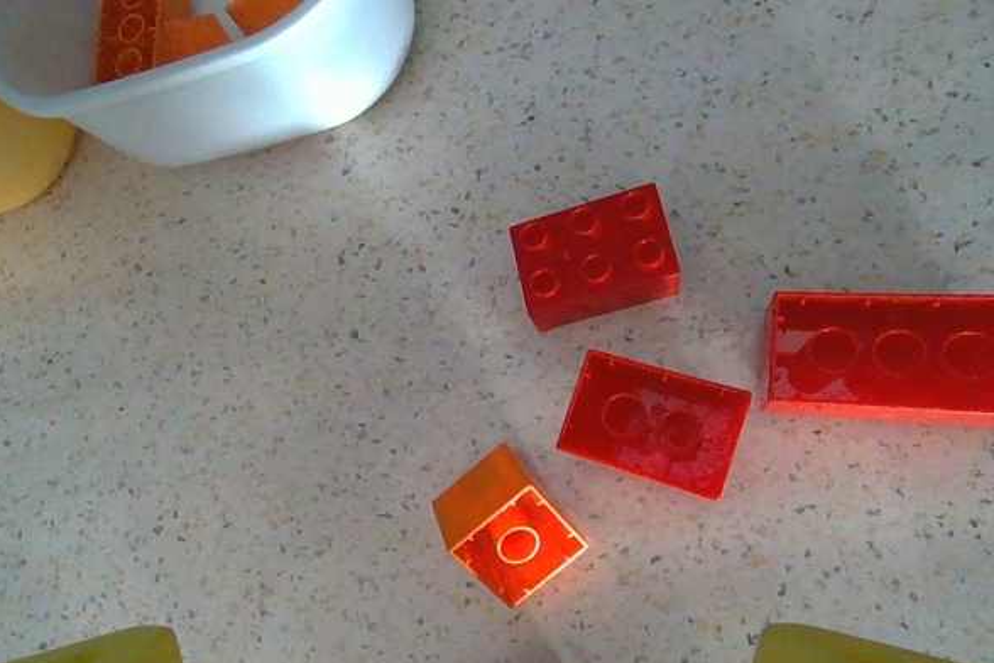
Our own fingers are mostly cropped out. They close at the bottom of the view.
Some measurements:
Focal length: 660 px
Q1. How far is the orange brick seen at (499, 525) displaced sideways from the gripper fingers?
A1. 11 millimeters right

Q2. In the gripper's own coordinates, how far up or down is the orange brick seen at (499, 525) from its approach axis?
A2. 45 millimeters down

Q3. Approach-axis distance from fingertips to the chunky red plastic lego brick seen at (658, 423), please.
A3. 101 millimeters

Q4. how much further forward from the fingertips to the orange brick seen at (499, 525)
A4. 94 millimeters

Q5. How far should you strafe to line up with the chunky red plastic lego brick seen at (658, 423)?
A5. 56 millimeters right

